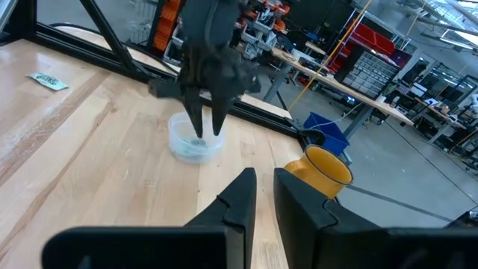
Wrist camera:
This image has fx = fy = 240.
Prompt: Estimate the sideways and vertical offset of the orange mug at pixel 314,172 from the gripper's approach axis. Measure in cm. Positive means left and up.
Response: [-13, -17]

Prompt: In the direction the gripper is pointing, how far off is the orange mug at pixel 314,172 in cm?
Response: 30

